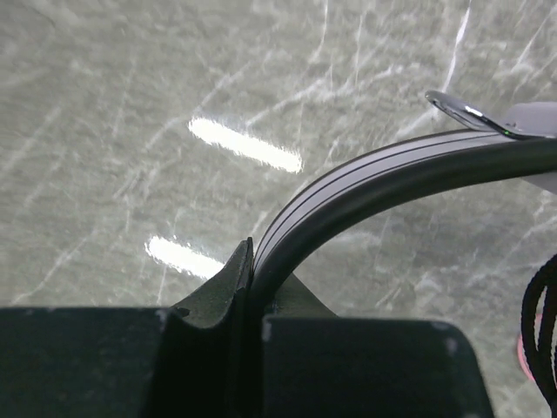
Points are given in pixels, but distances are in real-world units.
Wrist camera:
Operator: how far apart the point at (175, 264) and the point at (276, 187)
Robot: roughly 12.5 centimeters
Operator: If you measured straight from the point at (337, 151) to the point at (120, 344) with a ruler, what would you get?
Robot: I get 30.8 centimeters.
Operator: For the log: distance between the point at (472, 250) and the point at (240, 81)?
Robot: Roughly 27.2 centimeters in a straight line.
Operator: Find the distance between the point at (240, 81) and the camera.
Robot: 32.3 centimeters, roughly.
Operator: The point at (337, 151) — depth?
Robot: I'd say 32.2 centimeters.
Operator: Does the camera see the point at (120, 344) at a greater distance than the point at (175, 264)? Yes or no?
Robot: No
